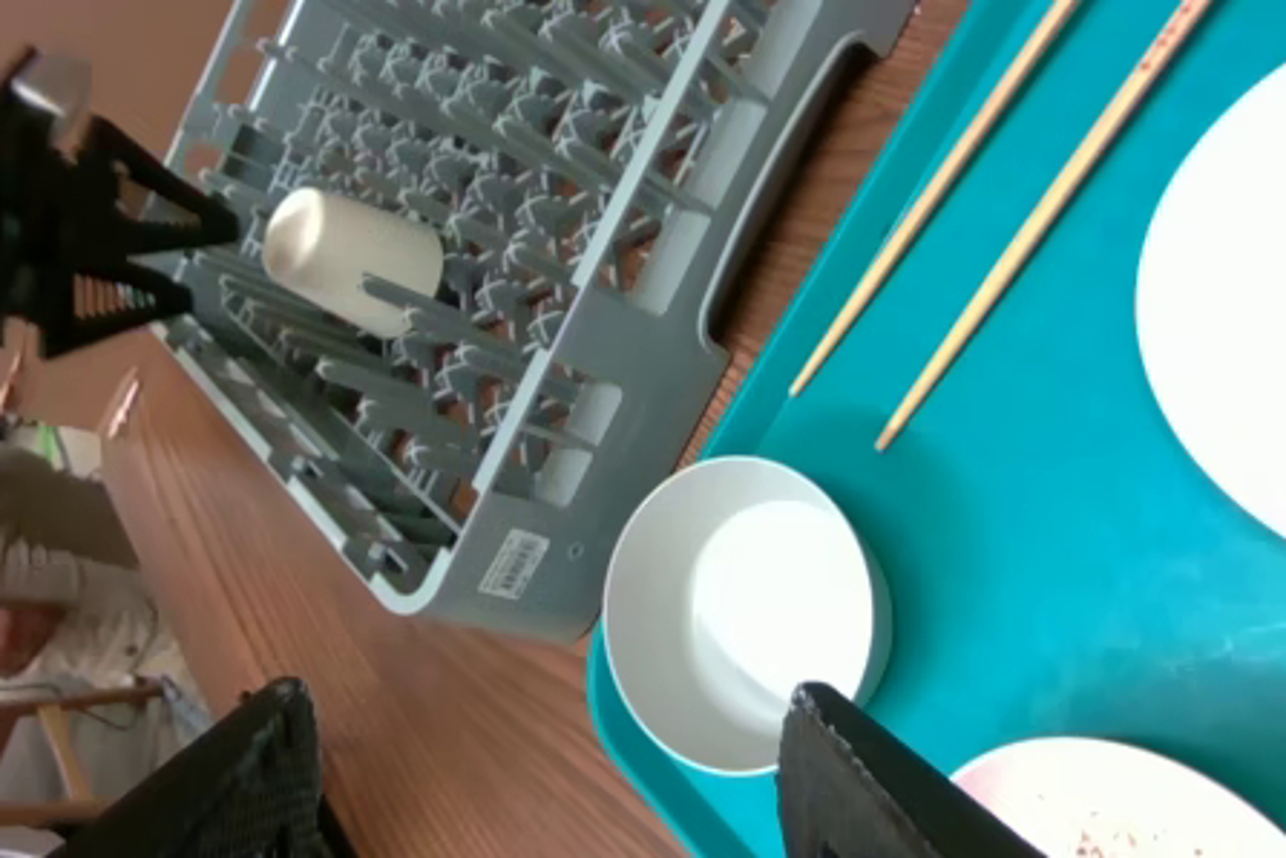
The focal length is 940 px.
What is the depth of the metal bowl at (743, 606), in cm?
38.3
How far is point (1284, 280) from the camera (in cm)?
29.8
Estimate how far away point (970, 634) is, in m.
0.341
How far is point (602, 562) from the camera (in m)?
0.447
